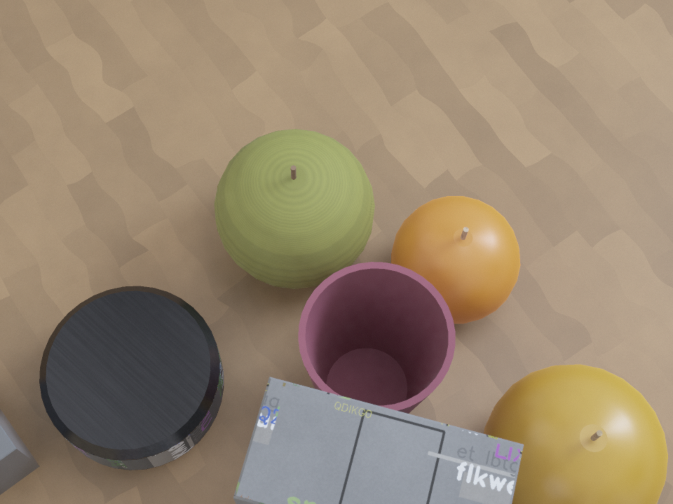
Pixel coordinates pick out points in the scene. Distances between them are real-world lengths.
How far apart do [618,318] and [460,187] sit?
4.25 inches

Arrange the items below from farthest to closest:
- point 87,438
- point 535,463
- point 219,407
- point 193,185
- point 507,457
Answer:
point 193,185 → point 219,407 → point 87,438 → point 535,463 → point 507,457

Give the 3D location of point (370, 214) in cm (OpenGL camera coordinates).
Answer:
(1.7, 1.8, -52.0)

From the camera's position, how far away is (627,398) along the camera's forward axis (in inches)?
18.42

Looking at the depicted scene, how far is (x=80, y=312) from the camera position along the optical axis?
51.2 cm

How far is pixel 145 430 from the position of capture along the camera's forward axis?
492 mm

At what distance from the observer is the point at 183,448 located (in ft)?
1.67

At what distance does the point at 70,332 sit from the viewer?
50.9 cm

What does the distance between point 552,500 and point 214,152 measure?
260 millimetres

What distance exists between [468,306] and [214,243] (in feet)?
0.47

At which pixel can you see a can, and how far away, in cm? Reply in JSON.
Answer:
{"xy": [132, 377], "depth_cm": 50.1}

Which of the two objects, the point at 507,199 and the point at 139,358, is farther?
the point at 507,199

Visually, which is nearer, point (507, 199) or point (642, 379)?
point (642, 379)

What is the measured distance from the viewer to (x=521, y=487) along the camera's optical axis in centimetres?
46.1

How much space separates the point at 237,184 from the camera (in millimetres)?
506

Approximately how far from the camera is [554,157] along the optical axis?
0.59 metres

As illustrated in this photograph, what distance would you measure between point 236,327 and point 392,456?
214mm

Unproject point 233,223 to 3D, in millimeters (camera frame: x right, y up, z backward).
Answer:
(-49, 13, -506)
